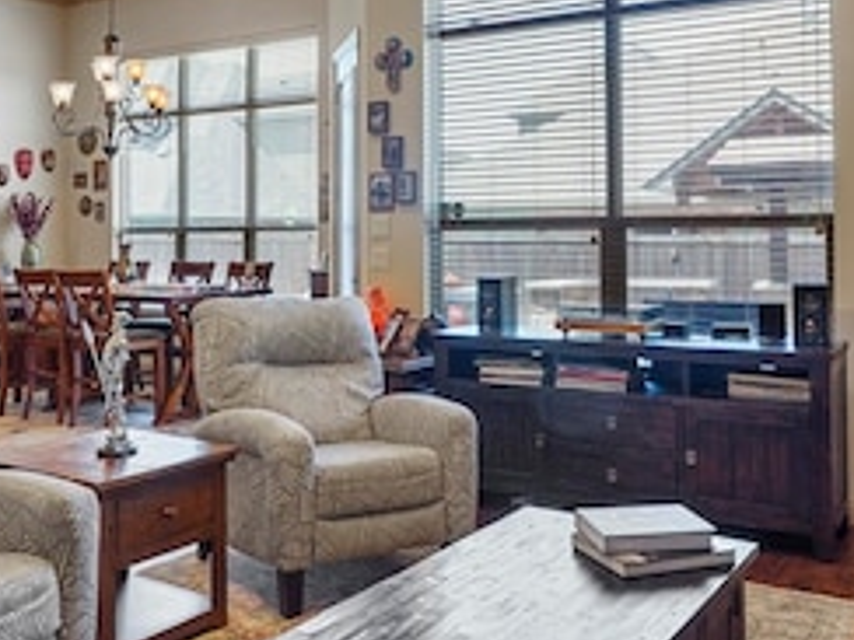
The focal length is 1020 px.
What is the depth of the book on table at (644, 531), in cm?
243.9
